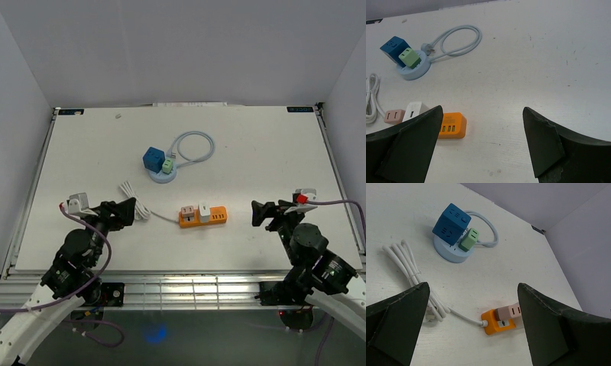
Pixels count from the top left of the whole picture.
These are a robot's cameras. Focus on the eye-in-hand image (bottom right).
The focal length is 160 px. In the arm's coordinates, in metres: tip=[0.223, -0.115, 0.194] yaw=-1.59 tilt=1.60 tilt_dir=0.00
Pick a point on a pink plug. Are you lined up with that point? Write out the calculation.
Pink plug: pixel (509, 312)
Spot straight below the gripper: (407, 337)
Offset right in the picture ≈ 0.156 m
Offset up in the picture ≈ 0.058 m
Picture right, in the arm's axes = (cos(yaw), sin(yaw)) = (cos(-1.59), sin(-1.59)) = (-0.019, -1.000)
Picture up, in the arm's axes = (-sin(yaw), cos(yaw)) = (1.000, -0.019)
Move = offset right × picture right + offset up × picture up = 0.156 × (-0.019, -1.000) + 0.058 × (1.000, -0.019) = (0.055, -0.157) m
Target = tip + move = (0.223, -0.115) + (0.055, -0.157) = (0.278, -0.272) m
Distance to move = √(0.055² + (-0.157)²) = 0.166 m
Lined up (within 0.02 m)? 0.166 ≥ 0.02, so no
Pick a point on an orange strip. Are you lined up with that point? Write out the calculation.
Orange strip: pixel (495, 324)
Spot straight below the gripper: (407, 337)
Offset right in the picture ≈ 0.156 m
Offset up in the picture ≈ 0.047 m
Picture right, in the arm's axes = (cos(yaw), sin(yaw)) = (cos(-1.59), sin(-1.59)) = (-0.019, -1.000)
Picture up, in the arm's axes = (-sin(yaw), cos(yaw)) = (1.000, -0.019)
Move = offset right × picture right + offset up × picture up = 0.156 × (-0.019, -1.000) + 0.047 × (1.000, -0.019) = (0.044, -0.157) m
Target = tip + move = (0.223, -0.115) + (0.044, -0.157) = (0.267, -0.272) m
Distance to move = √(0.044² + (-0.157)²) = 0.163 m
Lined up (within 0.02 m)? 0.163 ≥ 0.02, so no
